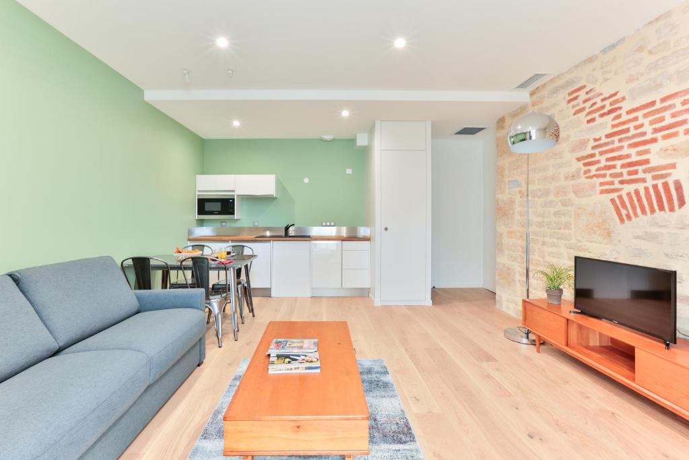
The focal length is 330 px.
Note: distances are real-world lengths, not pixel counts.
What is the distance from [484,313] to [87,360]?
402cm

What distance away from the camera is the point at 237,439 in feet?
4.19

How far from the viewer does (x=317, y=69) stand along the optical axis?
325 centimetres

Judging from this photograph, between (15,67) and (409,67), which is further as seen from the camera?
(409,67)

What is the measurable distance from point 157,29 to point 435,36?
2254 mm

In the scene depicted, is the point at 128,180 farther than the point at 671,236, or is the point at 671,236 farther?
the point at 128,180

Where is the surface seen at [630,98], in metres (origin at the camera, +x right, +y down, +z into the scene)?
(2.30, -1.05, 2.63)

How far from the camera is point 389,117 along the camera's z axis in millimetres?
4422

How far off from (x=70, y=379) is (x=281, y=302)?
10.9ft

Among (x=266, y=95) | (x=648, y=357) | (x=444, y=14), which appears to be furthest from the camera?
(x=266, y=95)

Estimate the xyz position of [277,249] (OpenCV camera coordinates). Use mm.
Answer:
(-1029, 300, 5031)

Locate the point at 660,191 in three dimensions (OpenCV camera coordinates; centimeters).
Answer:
(231, -28, 240)

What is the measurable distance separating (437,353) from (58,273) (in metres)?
2.94

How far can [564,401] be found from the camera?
7.10 feet

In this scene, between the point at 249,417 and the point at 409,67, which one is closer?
the point at 249,417

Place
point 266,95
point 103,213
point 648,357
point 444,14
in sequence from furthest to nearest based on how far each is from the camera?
point 266,95, point 103,213, point 444,14, point 648,357

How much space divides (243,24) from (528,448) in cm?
335

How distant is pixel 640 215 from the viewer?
2.55m

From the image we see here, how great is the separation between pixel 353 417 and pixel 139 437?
1325mm

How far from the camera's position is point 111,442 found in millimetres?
1555

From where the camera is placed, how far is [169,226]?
4.48 metres

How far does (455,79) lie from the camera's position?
139 inches

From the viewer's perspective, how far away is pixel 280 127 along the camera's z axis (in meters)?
4.93
